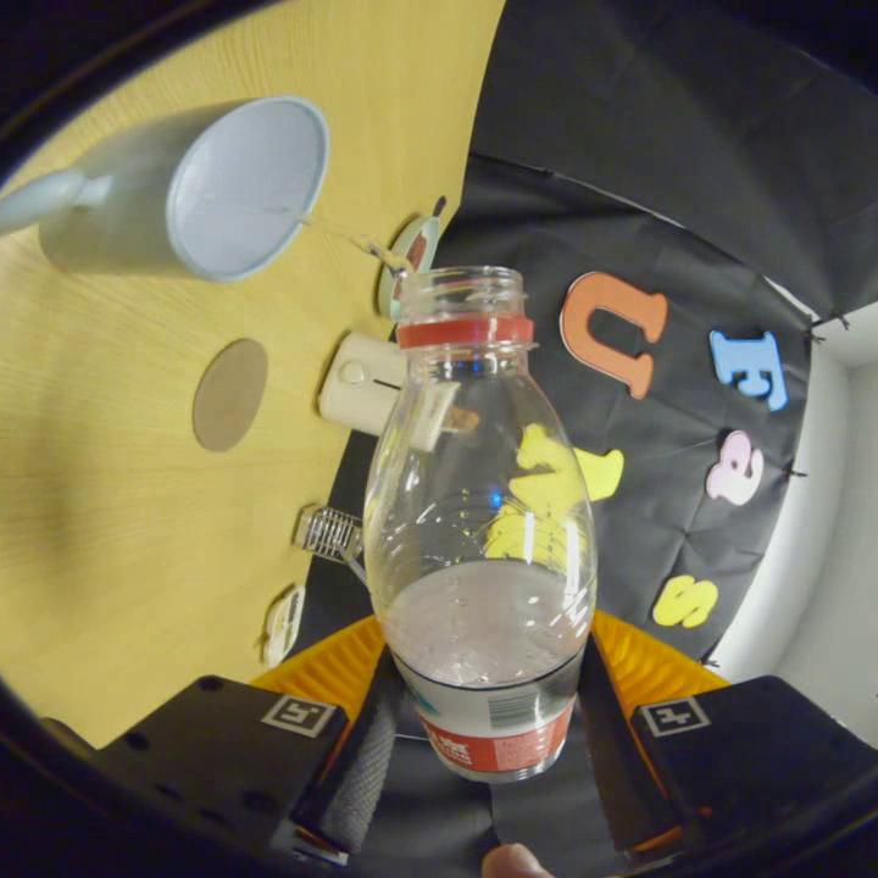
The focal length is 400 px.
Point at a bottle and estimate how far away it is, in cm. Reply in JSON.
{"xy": [481, 546], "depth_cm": 8.6}
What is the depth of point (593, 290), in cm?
92.3
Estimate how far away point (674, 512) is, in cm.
105.9
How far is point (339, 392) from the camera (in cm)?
45.8
